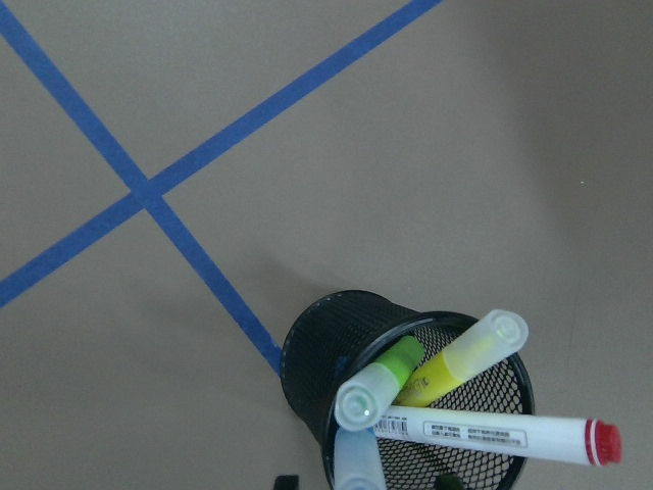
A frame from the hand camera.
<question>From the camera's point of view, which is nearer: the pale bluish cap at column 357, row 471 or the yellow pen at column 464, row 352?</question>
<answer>The nearer one is the pale bluish cap.</answer>
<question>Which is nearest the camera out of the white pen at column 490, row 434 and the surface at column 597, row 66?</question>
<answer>Closer: the white pen at column 490, row 434</answer>
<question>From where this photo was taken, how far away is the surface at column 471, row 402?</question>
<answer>Depth: 0.221 m.</answer>
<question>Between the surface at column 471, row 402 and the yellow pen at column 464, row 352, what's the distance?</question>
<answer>I get 0.059 m.</answer>
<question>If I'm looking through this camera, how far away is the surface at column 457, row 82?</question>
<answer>It's 0.284 m away.</answer>
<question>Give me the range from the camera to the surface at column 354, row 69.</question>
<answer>0.265 m.</answer>
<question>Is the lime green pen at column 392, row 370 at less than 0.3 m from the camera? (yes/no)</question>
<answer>yes</answer>
